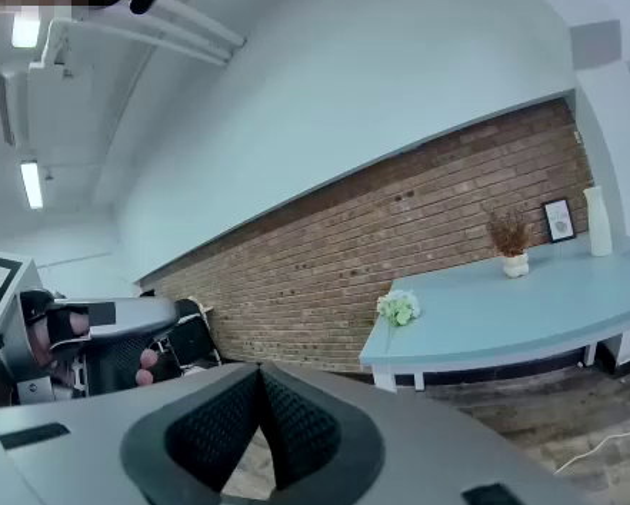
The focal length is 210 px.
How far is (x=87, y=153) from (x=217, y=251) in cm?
239.1

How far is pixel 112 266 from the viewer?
2.963 m

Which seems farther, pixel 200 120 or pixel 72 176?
pixel 72 176

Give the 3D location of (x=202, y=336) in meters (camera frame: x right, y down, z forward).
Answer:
(-1.111, 0.869, 1.889)

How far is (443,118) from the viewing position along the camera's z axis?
0.941 m

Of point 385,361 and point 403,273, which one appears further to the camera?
point 403,273

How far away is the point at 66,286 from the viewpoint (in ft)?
7.182

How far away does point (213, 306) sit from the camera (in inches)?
85.79

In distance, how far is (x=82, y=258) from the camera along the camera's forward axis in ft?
8.182

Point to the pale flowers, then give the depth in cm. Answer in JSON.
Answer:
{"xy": [396, 308], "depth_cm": 73.5}

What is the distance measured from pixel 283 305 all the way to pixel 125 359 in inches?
64.49

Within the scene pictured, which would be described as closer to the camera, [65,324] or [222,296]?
[65,324]

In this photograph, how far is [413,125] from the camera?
1.010m

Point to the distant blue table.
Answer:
[550, 293]

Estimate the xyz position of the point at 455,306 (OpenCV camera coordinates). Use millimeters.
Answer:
(497, 183, 717)

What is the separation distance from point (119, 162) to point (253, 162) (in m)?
2.513

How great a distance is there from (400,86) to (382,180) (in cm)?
52.3

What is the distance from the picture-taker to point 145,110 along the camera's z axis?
1.678 metres

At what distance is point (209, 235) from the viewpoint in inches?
71.40
